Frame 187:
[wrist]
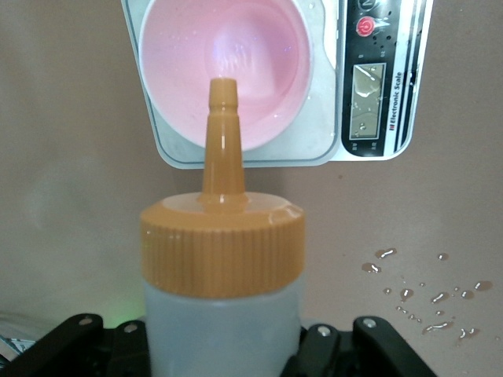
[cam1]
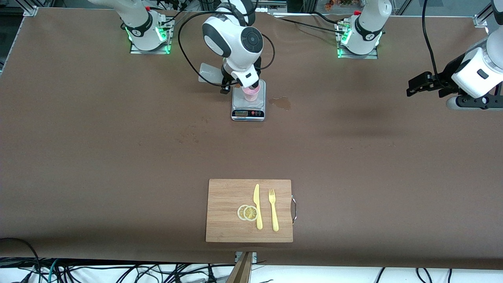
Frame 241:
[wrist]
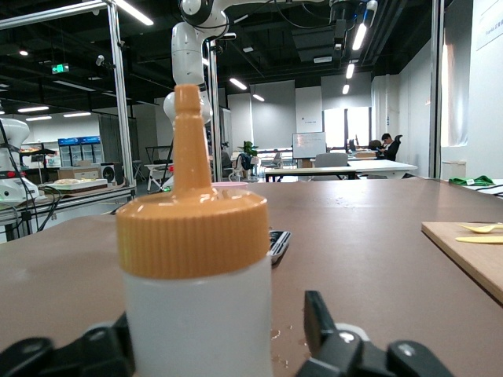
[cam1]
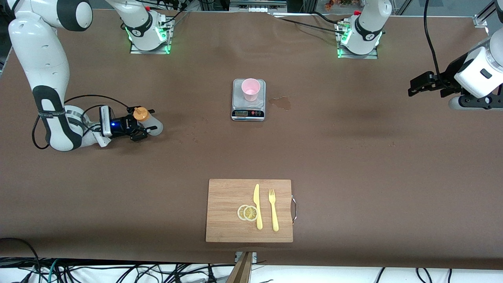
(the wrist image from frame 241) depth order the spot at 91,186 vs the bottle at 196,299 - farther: spot at 91,186
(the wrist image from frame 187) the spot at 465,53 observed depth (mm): 214
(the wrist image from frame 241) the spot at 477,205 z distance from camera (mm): 850
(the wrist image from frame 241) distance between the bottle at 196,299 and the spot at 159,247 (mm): 18
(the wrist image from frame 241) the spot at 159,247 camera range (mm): 86
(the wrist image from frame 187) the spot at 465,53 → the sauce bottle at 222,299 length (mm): 244
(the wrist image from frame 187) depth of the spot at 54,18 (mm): 252
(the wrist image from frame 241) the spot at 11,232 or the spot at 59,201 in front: spot at 11,232
